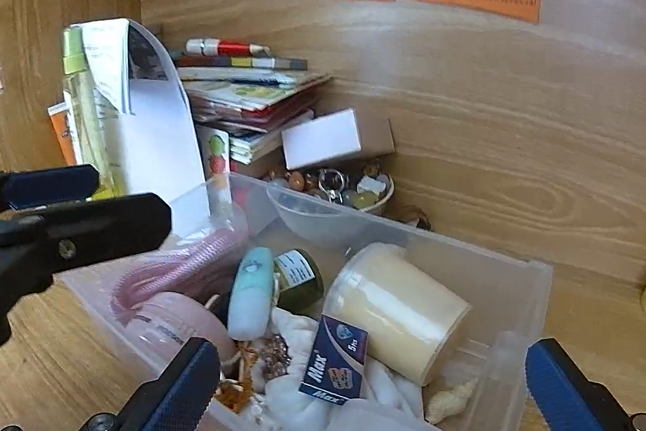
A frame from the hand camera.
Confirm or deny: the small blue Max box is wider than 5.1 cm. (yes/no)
No
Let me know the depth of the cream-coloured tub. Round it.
19 cm
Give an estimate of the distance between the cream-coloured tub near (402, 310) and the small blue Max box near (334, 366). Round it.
5 cm
